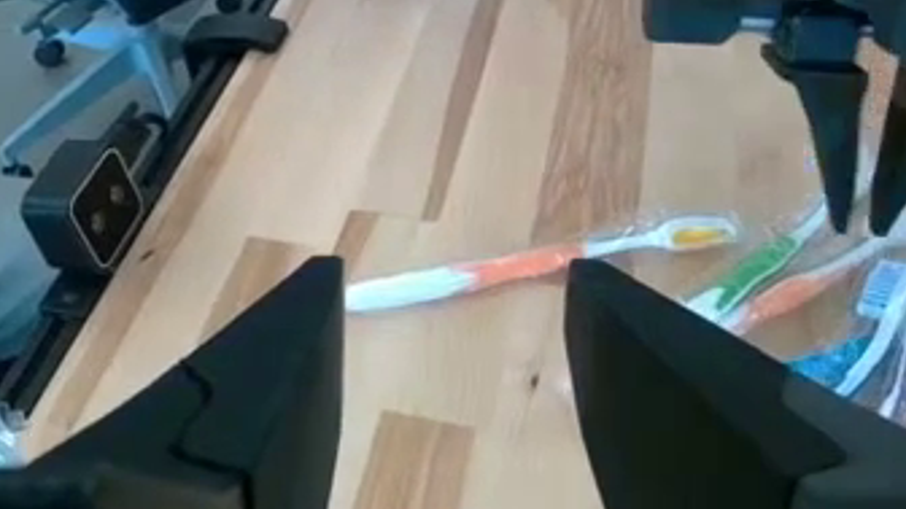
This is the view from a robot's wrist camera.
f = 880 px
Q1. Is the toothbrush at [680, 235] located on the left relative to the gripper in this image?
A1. No

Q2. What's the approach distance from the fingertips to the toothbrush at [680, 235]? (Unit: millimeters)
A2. About 257 millimeters

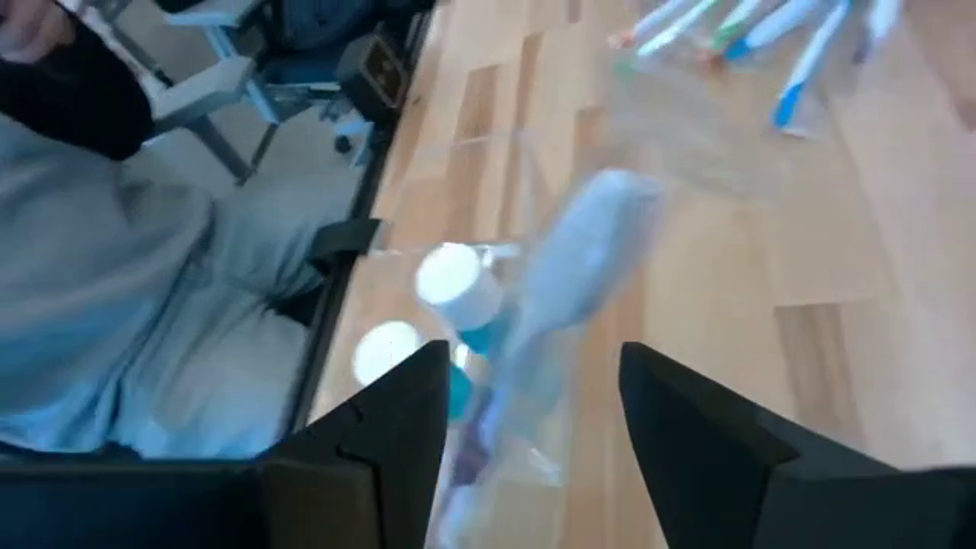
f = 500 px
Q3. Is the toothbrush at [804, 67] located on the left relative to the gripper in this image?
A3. No

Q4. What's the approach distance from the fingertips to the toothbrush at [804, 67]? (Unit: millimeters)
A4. About 181 millimeters

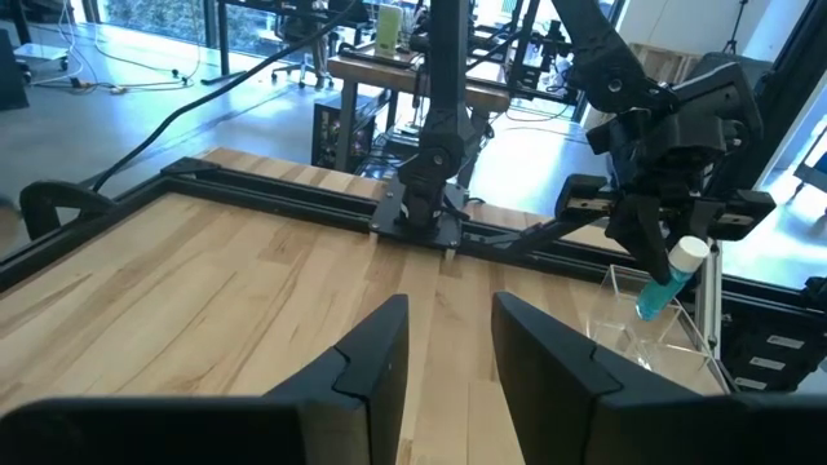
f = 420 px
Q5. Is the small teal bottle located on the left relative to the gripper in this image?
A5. No

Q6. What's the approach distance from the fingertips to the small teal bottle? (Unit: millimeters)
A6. About 220 millimeters

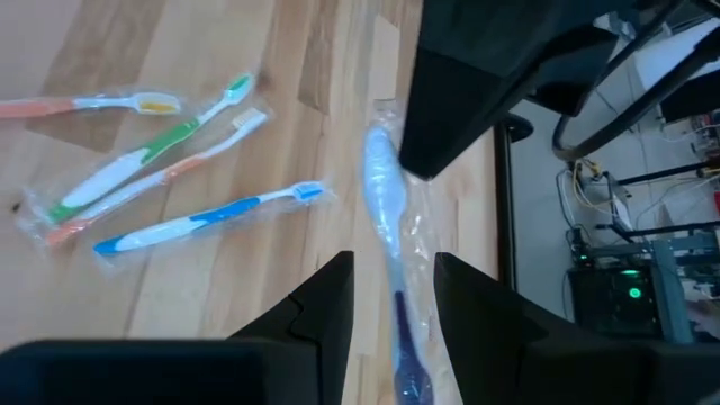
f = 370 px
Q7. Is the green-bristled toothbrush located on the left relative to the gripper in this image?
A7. Yes

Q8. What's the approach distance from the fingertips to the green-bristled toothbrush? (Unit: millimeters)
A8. About 158 millimeters

